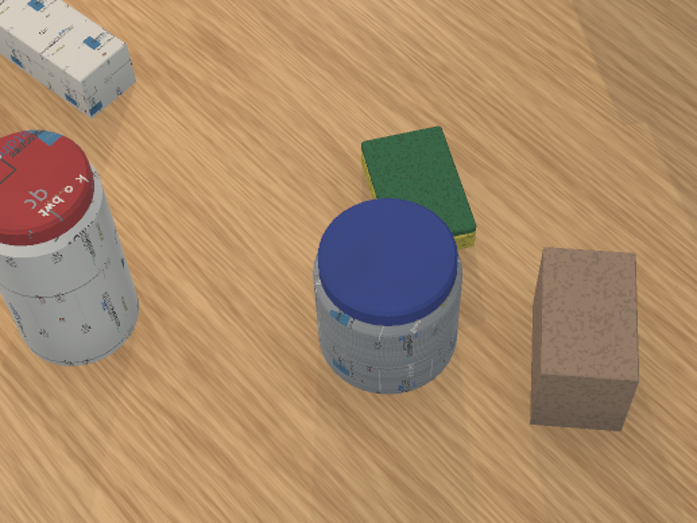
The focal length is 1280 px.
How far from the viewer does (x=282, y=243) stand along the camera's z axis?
0.866 metres

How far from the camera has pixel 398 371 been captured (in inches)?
30.37

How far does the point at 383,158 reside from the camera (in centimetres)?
87.1

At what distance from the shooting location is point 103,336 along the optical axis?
2.613ft

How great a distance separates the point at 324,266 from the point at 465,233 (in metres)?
0.140

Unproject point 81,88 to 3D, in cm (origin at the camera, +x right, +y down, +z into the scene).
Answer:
(-18.7, -12.1, 89.8)

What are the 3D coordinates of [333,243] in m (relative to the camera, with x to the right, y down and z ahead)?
(-0.009, -0.011, 0.747)

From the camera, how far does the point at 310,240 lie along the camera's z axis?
86.6 centimetres

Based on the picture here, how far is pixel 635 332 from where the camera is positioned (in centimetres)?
74.4

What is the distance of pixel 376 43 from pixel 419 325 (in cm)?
30.0

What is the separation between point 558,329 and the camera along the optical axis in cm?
74.6

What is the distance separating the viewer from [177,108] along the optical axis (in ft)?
3.053

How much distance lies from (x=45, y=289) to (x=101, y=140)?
0.209 m

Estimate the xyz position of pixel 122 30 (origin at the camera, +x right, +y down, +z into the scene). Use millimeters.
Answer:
(-172, -176, 973)

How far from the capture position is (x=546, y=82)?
0.935 m
